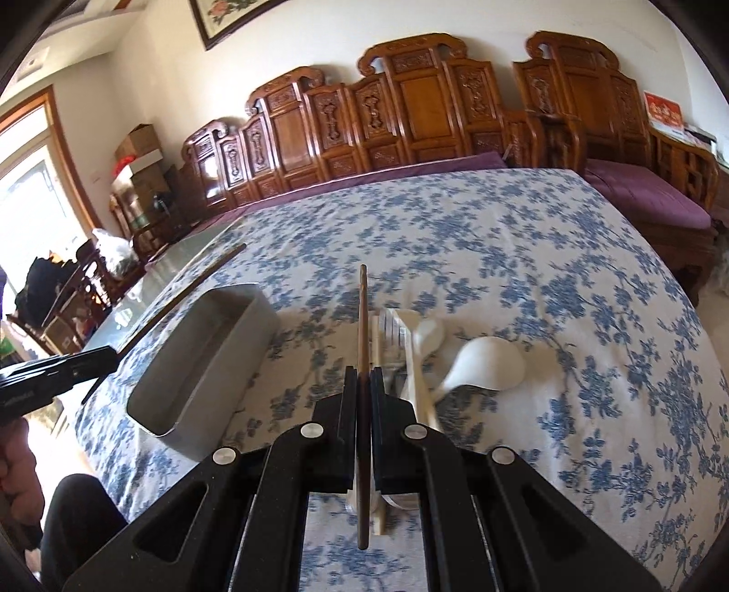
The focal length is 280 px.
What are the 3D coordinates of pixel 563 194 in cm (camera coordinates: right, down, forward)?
(37.5, -21.1, 39.5)

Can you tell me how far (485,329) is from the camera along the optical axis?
24.0cm

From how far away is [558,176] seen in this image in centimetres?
46.5

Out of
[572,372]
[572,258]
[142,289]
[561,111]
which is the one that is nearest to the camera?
[572,372]

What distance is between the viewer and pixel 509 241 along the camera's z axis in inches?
13.03

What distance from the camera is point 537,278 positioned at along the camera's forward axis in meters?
0.266

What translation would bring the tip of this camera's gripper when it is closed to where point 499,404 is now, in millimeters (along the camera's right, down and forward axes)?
(102, 36, 55)

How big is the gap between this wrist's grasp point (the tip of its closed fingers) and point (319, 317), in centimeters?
20.2

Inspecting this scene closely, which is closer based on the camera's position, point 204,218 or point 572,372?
point 572,372

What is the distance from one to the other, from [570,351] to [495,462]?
0.628 feet

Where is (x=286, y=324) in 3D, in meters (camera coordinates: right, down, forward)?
(-0.092, 0.021, 0.332)

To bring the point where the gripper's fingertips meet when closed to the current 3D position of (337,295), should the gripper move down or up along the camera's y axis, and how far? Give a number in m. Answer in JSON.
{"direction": "up", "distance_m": 0.051}

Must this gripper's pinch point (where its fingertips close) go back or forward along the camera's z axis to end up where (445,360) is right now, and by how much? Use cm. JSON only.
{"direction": "forward", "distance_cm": 10.1}

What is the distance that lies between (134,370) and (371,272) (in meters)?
0.440

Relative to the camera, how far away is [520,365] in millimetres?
196

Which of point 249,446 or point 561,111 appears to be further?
point 561,111

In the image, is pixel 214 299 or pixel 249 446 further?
pixel 214 299

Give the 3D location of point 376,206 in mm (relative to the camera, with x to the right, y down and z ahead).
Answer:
(28, -203, 540)

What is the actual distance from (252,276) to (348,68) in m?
1.268

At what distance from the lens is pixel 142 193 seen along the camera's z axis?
144.2cm

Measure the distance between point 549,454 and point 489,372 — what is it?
0.079m

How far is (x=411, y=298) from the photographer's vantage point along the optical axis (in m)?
0.303

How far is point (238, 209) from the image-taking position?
1547 mm

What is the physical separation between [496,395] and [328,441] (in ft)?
0.533

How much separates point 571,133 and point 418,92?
0.760 metres

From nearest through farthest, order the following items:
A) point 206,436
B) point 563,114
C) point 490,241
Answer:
1. point 206,436
2. point 490,241
3. point 563,114

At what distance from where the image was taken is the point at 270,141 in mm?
1321
